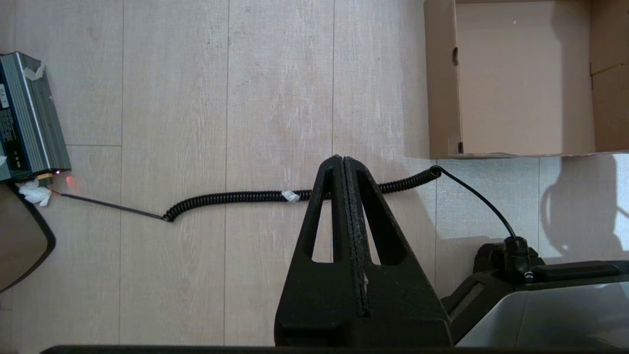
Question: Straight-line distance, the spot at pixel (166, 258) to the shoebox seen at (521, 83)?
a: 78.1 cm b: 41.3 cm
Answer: a

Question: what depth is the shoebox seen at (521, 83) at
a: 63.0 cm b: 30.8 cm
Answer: a

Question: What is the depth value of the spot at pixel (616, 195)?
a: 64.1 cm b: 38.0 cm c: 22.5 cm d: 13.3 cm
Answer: a

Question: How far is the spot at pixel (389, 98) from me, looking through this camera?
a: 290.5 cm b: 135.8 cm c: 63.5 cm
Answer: c

